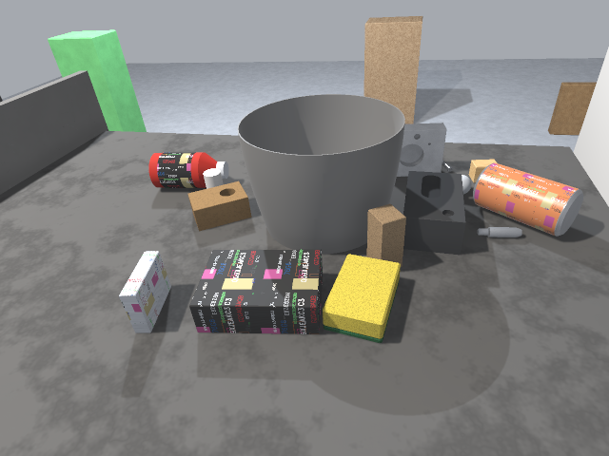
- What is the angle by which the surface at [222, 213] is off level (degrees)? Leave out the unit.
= 90
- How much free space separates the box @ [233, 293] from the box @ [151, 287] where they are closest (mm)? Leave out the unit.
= 53
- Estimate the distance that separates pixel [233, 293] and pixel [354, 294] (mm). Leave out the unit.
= 130
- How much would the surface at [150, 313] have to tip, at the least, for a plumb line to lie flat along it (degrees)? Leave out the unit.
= 0
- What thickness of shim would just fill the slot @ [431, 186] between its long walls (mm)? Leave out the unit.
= 27
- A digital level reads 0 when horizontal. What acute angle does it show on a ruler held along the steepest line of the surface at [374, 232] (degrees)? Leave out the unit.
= 90
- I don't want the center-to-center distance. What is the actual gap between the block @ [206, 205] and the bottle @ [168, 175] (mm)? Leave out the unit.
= 48
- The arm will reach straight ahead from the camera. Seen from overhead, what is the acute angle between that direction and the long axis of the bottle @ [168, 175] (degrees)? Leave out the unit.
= 80
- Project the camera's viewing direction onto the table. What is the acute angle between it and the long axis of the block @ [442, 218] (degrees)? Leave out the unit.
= 18
